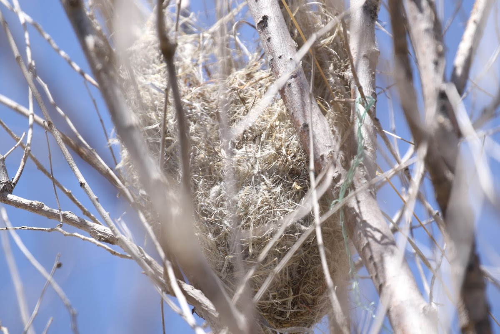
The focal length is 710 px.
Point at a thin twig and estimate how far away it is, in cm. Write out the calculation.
Location: (52, 176)
Edges: (43, 123), (61, 225)
Apparent size = sqrt((61 - 43)^2 + (225 - 123)^2) = 104 px
Actual size: about 5.2 cm
Depth = focal length * actual size / apparent size = 710 * 5.2 / 104 = 35.5 cm
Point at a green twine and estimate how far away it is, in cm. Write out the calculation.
Location: (346, 186)
Edges: (355, 302), (358, 97)
Apparent size = sqrt((358 - 355)^2 + (302 - 97)^2) = 205 px
Actual size: about 9.6 cm
Depth = focal length * actual size / apparent size = 710 * 9.6 / 205 = 33.2 cm
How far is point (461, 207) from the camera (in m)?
0.242
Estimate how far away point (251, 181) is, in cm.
41.3
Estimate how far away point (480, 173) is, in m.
0.262
